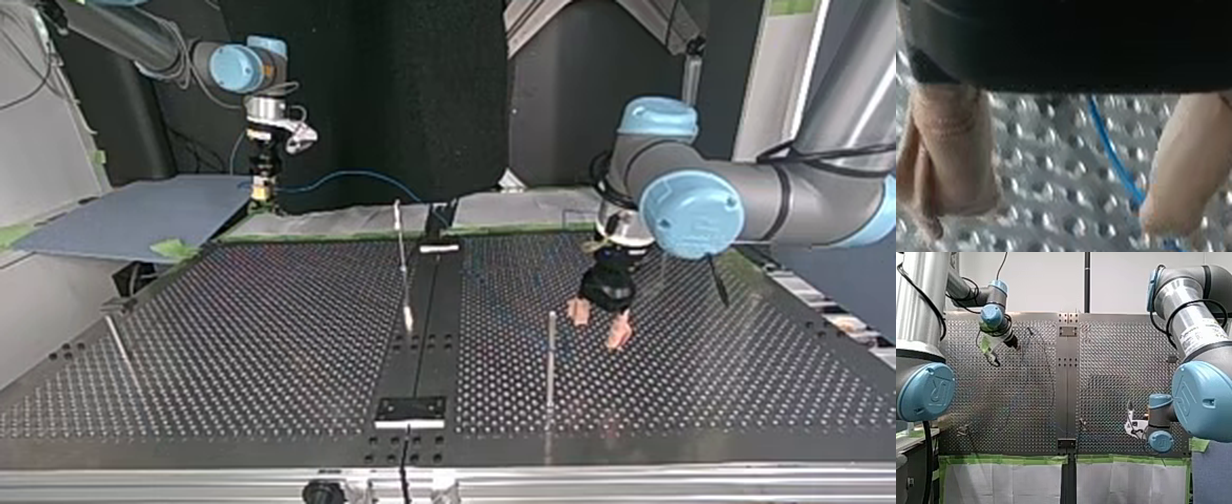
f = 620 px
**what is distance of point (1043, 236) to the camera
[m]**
0.248 m

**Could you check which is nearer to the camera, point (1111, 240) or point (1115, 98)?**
Point (1111, 240)

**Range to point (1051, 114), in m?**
0.286 m

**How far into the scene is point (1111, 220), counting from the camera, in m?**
0.261 m

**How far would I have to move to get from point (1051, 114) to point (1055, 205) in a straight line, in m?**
0.047 m

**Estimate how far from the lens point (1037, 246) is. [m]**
0.245 m

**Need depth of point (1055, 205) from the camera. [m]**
0.258 m

